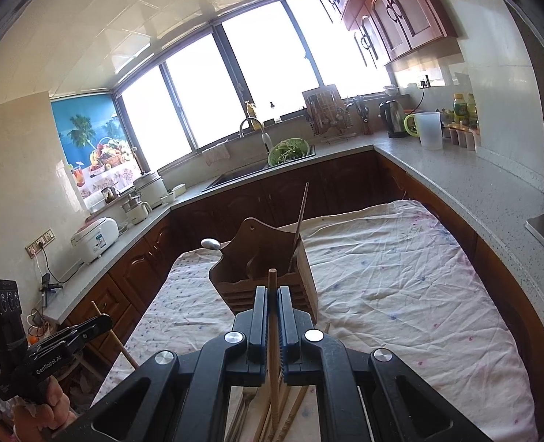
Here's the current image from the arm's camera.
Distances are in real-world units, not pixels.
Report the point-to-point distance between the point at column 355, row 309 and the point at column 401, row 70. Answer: around 1.88 meters
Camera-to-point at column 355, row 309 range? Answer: around 0.34 meters
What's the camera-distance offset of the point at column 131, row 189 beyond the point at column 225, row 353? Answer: around 1.76 meters
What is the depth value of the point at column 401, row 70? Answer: around 1.28 meters
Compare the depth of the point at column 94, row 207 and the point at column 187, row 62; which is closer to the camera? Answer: the point at column 94, row 207
